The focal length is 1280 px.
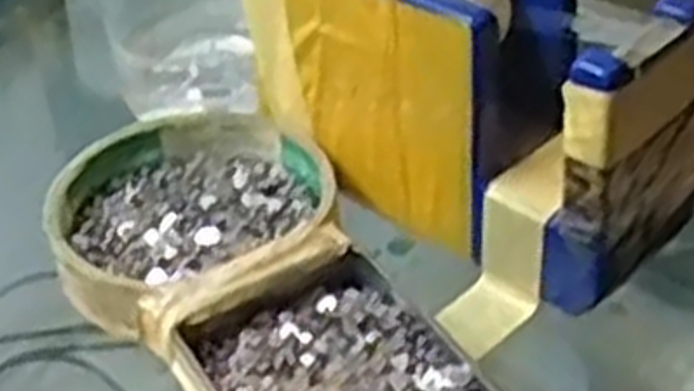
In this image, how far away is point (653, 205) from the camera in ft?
1.112

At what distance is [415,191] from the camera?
0.372 metres

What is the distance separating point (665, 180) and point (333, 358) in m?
0.098

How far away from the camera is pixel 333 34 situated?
0.364 metres

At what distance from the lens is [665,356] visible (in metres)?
0.585

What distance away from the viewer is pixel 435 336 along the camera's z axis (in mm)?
332

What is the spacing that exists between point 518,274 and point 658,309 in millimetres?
270

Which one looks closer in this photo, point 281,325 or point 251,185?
point 281,325

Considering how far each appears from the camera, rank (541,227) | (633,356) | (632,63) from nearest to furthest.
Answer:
1. (632,63)
2. (541,227)
3. (633,356)

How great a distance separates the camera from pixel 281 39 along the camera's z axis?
0.383 m

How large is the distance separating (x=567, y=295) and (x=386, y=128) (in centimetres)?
7.0

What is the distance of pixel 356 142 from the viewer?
1.251 feet

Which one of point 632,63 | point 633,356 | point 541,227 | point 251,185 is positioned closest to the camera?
point 632,63

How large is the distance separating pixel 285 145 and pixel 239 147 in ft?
0.054

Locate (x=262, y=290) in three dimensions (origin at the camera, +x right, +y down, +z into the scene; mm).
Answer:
(-23, 25, 345)

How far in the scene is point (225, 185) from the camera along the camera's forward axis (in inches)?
15.55

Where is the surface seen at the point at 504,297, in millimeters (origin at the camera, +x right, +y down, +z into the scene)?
(44, 29, 362)

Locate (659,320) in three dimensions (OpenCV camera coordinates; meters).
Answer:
(0.146, 0.058, 0.600)

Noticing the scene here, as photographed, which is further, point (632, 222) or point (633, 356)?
point (633, 356)

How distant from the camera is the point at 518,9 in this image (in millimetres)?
354

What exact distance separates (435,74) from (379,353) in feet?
0.249

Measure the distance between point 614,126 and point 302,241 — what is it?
0.301 ft
